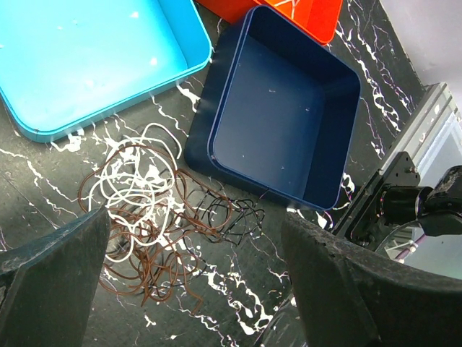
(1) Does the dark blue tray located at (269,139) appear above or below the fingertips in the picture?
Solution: above
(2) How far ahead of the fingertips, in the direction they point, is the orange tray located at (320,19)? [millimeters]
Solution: 335
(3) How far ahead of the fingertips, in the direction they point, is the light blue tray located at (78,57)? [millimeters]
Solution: 193
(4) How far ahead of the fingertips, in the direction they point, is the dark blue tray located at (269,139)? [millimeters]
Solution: 208
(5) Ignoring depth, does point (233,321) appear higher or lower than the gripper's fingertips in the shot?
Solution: lower
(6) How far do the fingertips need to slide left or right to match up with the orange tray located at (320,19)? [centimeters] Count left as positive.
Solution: -16.4
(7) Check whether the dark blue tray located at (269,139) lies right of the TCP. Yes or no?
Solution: yes
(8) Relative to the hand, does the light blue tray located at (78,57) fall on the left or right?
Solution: left
